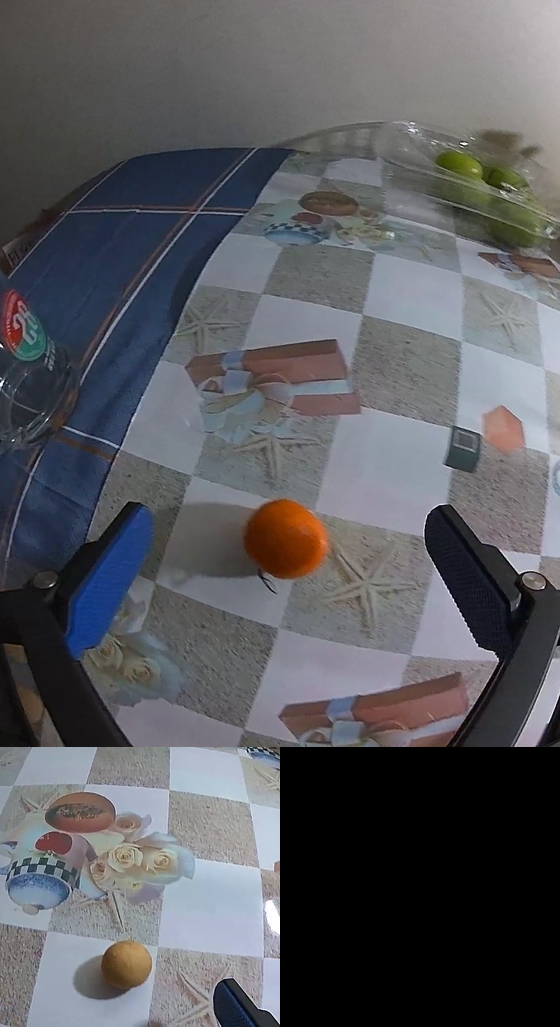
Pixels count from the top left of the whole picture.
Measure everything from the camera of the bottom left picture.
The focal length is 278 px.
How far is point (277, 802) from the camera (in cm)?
18.7
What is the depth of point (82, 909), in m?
0.17
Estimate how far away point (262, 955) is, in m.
0.14
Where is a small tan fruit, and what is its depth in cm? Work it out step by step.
Location: (127, 965)
Opposite edges: (101, 964), (152, 964)
Apparent size = 152 − 101 = 51 px
True size ≈ 2.6 cm
Depth = focal length × true size / apparent size = 278 × 2.6 / 51 = 14.2 cm
